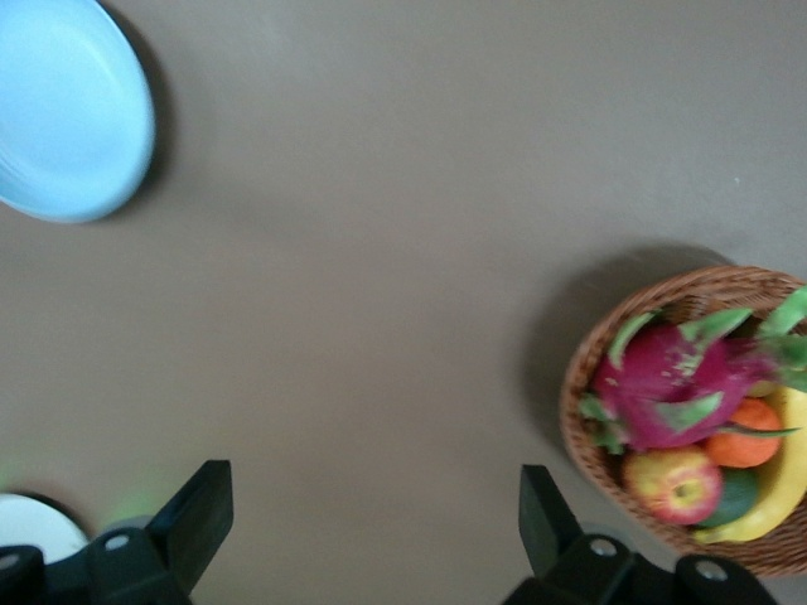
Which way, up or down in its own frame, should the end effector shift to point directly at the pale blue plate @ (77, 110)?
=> Up
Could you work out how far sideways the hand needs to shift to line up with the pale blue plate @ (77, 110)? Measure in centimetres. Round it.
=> Left: 28 centimetres
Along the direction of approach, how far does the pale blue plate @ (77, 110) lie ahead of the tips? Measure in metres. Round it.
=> Approximately 0.28 metres
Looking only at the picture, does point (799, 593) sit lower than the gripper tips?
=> Yes
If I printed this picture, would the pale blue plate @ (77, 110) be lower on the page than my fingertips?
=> No
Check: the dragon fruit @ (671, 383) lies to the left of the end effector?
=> No
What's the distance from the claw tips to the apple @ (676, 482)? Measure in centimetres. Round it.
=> Approximately 34 centimetres
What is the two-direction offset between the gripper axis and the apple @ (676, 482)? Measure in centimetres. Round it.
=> Right: 23 centimetres, down: 10 centimetres
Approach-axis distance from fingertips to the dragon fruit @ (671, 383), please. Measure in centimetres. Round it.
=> Approximately 20 centimetres
